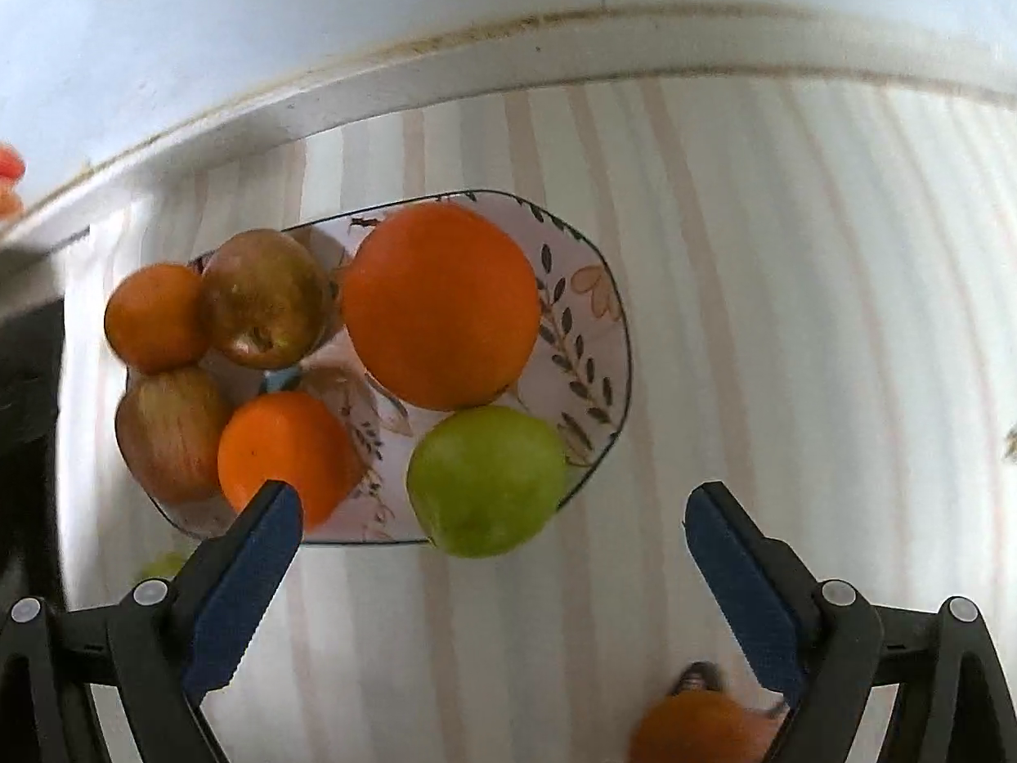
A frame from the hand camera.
Which item is bigger in physical size, the green fruit at <488, 475> or the orange at <438, 290>?
the orange

To get the green fruit at <488, 475> onto the orange at <438, 290>, is the required image direction down or up?
up

